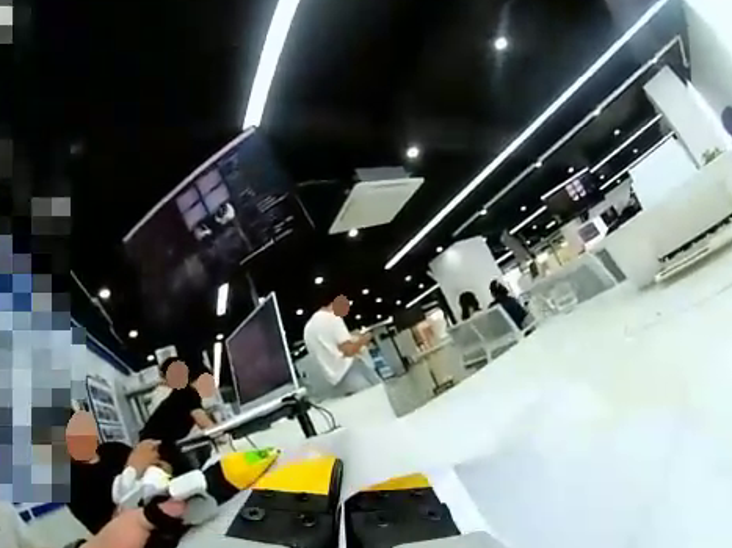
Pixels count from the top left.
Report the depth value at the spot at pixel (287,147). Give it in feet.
8.9ft
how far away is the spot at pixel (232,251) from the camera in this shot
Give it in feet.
2.8ft
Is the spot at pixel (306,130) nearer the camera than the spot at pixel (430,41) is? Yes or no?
no
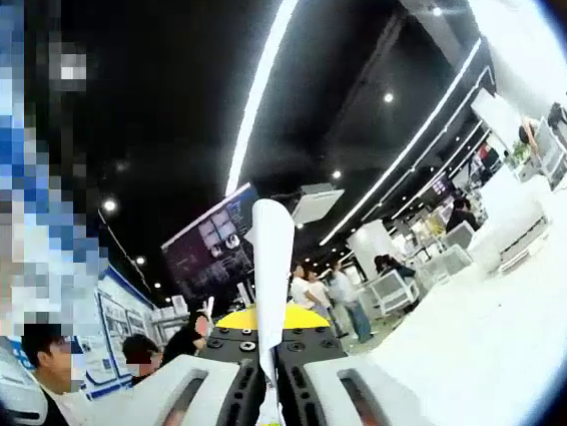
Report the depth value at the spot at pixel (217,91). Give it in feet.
5.9ft
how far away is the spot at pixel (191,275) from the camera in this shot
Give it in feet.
3.0ft
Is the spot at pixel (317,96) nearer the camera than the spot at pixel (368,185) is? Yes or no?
yes
